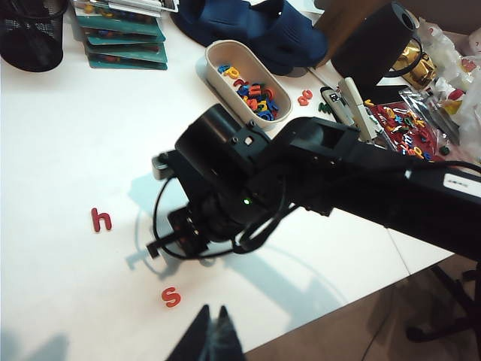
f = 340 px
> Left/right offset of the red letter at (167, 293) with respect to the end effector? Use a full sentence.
Taken left-right from the claw, the red letter at (167, 293) is located 95 millimetres to the left.
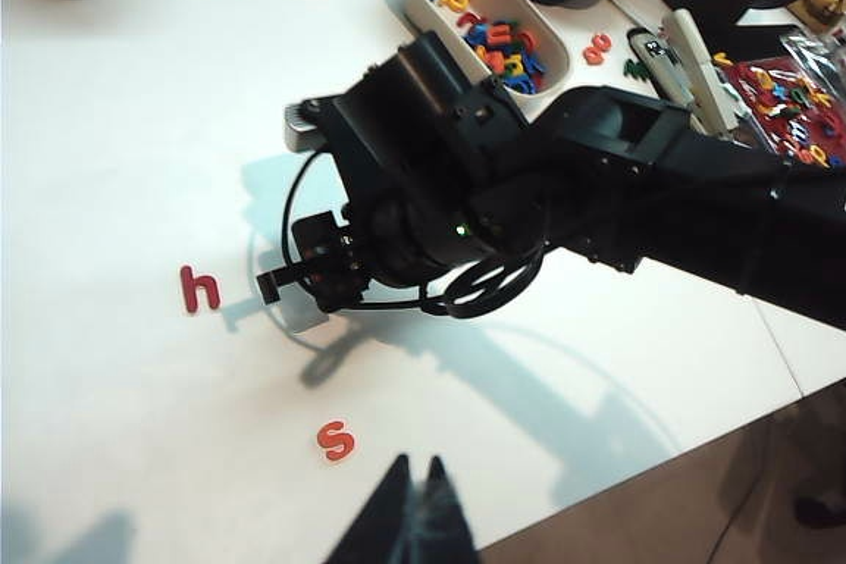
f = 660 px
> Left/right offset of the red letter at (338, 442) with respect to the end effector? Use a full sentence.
Taken left-right from the claw, the red letter at (338, 442) is located 87 millimetres to the left.
